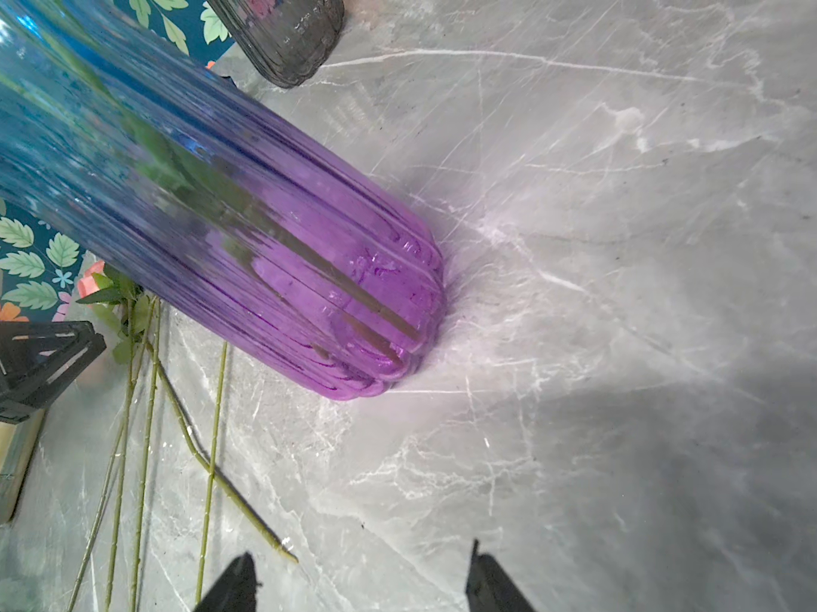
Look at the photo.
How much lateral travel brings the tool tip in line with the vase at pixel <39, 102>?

Left 3.9 inches.

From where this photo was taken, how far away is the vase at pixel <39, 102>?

5.0 inches.

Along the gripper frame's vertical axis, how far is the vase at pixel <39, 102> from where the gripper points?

Up 3.7 inches.

